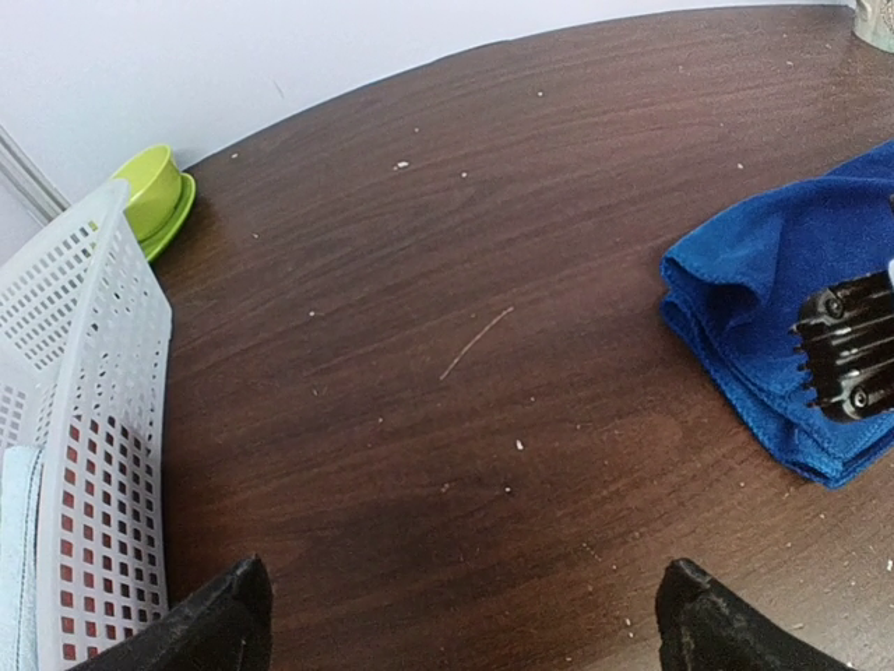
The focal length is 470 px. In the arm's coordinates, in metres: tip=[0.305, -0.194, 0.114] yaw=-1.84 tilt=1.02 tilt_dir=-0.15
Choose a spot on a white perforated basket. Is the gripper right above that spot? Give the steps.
White perforated basket: at (84, 420)
Going straight down, the gripper lands at: (509, 607)
Error right in the image: about -0.180 m
Error up in the image: about 0.057 m
Image right, in the arm's axes = (cos(yaw), sin(yaw)) = (cos(-1.84), sin(-1.84)) = (-0.266, -0.964)
Image up, in the arm's axes = (-sin(yaw), cos(yaw)) = (0.964, -0.266)
Move = error right * image right + error up * image up = -0.180 * (-0.266, -0.964) + 0.057 * (0.964, -0.266) = (0.103, 0.158) m
Target = tip + move = (0.305, -0.194) + (0.103, 0.158) = (0.408, -0.036) m
Length of the move = sqrt(0.103^2 + 0.158^2) = 0.189 m
Lined up (within 0.02 m)? 0.189 >= 0.02, so no
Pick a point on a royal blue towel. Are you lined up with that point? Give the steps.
Royal blue towel: at (761, 280)
Going straight down, the gripper lands at: (509, 607)
Error right in the image: about 0.135 m
Error up in the image: about 0.128 m
Image right, in the arm's axes = (cos(yaw), sin(yaw)) = (cos(-1.84), sin(-1.84)) = (-0.266, -0.964)
Image up, in the arm's axes = (-sin(yaw), cos(yaw)) = (0.964, -0.266)
Move = error right * image right + error up * image up = 0.135 * (-0.266, -0.964) + 0.128 * (0.964, -0.266) = (0.087, -0.164) m
Target = tip + move = (0.305, -0.194) + (0.087, -0.164) = (0.392, -0.358) m
Length of the move = sqrt(0.087^2 + (-0.164)^2) = 0.186 m
Lined up (within 0.02 m)? 0.186 >= 0.02, so no
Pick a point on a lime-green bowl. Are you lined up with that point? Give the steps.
Lime-green bowl: at (147, 189)
Going straight down, the gripper lands at: (509, 607)
Error right in the image: about -0.287 m
Error up in the image: about 0.290 m
Image right, in the arm's axes = (cos(yaw), sin(yaw)) = (cos(-1.84), sin(-1.84)) = (-0.266, -0.964)
Image up, in the arm's axes = (-sin(yaw), cos(yaw)) = (0.964, -0.266)
Move = error right * image right + error up * image up = -0.287 * (-0.266, -0.964) + 0.290 * (0.964, -0.266) = (0.356, 0.200) m
Target = tip + move = (0.305, -0.194) + (0.356, 0.200) = (0.661, 0.006) m
Length of the move = sqrt(0.356^2 + 0.200^2) = 0.408 m
Lined up (within 0.02 m)? 0.408 >= 0.02, so no
